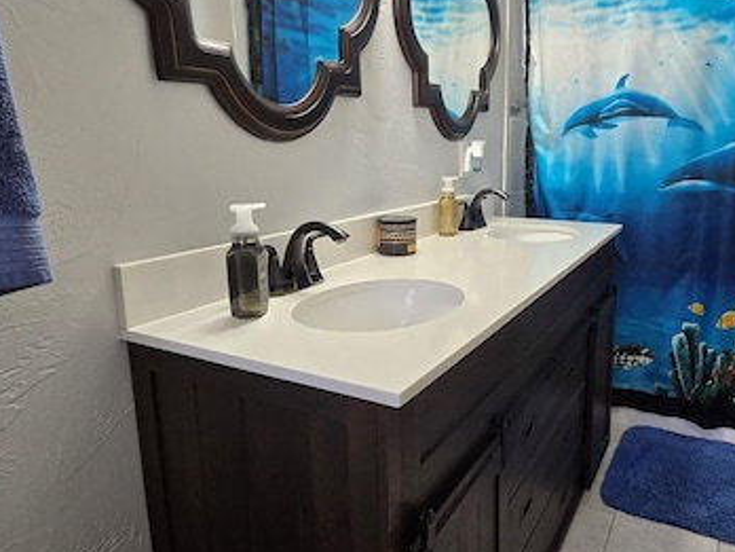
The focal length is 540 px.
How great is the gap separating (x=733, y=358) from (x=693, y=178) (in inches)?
27.9

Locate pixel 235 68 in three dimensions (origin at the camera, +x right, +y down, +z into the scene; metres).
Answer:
(-0.22, -0.37, 1.01)

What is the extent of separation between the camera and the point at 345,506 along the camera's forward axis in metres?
0.75

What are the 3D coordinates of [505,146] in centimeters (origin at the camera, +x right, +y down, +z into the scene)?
(58, -53, 213)

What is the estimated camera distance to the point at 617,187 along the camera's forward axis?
1993mm

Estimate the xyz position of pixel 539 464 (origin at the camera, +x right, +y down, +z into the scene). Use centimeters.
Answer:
(42, 44, 126)

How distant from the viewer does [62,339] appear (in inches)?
33.9

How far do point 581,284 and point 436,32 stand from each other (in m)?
0.85

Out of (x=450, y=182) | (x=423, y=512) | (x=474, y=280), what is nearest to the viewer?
(x=423, y=512)

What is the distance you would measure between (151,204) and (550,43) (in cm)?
171

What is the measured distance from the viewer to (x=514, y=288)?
107 centimetres

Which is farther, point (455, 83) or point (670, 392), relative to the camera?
point (670, 392)

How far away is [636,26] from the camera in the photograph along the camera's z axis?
183 cm

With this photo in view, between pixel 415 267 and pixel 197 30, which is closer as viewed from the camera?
pixel 197 30

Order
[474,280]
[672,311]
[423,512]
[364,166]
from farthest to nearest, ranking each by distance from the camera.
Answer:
[672,311] > [364,166] > [474,280] > [423,512]

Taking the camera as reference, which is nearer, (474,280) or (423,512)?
(423,512)

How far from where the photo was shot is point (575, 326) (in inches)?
55.6

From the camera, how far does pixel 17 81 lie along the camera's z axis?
76 centimetres

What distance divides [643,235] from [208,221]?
1.66 metres

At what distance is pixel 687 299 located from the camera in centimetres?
194

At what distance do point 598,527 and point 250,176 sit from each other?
147 cm

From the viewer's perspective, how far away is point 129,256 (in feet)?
3.04

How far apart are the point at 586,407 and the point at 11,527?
4.59 feet
